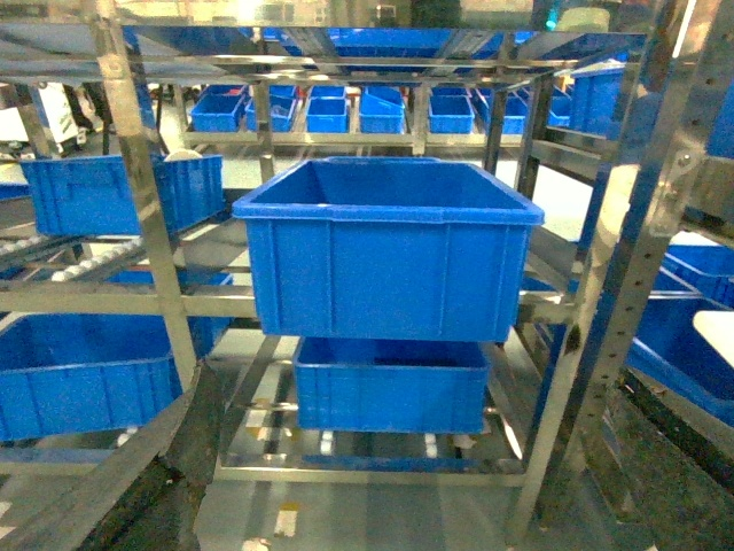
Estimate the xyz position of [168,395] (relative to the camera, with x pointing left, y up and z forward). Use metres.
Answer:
(0.438, -0.228, 0.975)

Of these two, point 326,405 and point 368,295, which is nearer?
point 368,295

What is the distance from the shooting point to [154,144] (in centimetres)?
65.1

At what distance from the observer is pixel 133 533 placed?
0.07m

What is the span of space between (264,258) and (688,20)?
56.8cm

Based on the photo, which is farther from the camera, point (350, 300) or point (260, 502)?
point (260, 502)

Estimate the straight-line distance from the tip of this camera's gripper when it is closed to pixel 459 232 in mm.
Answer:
447

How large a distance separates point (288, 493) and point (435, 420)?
1.475ft

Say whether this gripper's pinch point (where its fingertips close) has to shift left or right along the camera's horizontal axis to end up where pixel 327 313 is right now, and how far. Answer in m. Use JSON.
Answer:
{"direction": "left", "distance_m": 0.070}

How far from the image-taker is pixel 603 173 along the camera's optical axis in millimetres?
650

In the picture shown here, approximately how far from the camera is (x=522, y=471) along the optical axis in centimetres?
96.0

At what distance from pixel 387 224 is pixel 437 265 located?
0.08 m

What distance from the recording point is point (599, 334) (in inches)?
31.92

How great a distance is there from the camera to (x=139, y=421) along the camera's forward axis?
989mm

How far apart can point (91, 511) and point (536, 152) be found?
3.737 feet

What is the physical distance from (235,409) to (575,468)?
2.467 ft

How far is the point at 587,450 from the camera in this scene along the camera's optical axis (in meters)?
0.94

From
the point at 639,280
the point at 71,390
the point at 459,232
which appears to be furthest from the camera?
the point at 71,390

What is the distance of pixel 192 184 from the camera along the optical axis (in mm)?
1102

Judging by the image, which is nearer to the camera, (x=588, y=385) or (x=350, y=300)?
(x=350, y=300)

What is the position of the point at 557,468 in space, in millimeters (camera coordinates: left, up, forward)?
(-381, -384, 976)

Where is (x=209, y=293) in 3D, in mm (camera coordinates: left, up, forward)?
(264, -10, 732)

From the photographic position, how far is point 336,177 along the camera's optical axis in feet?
3.10

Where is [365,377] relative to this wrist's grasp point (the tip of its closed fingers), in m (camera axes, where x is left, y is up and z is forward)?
(0.033, -0.166, 0.871)

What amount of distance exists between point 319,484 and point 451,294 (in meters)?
0.84

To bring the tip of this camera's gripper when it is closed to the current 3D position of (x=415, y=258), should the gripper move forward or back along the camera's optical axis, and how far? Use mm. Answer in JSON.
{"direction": "forward", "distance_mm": 445}

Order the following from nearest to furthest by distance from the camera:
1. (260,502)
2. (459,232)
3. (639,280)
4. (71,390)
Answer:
(459,232) < (639,280) < (71,390) < (260,502)
